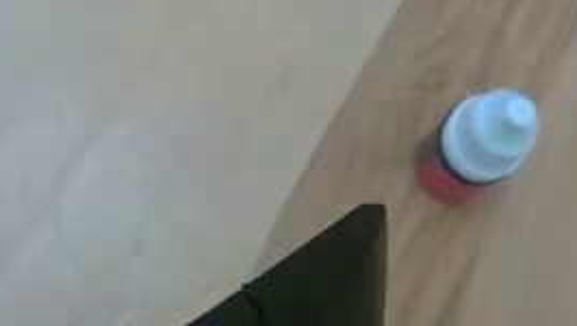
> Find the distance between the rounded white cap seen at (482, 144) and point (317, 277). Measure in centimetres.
roughly 6.9 centimeters
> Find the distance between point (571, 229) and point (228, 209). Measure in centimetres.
roughly 8.7 centimeters
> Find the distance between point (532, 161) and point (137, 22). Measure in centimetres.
roughly 10.6 centimeters
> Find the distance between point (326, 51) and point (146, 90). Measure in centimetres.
roughly 4.4 centimeters
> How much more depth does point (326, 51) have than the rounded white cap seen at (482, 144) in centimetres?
roughly 4.3 centimeters
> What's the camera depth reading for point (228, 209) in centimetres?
roughly 17.2 centimeters
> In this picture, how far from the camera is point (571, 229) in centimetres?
roughly 17.5 centimeters
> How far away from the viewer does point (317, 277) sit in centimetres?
roughly 8.1 centimeters
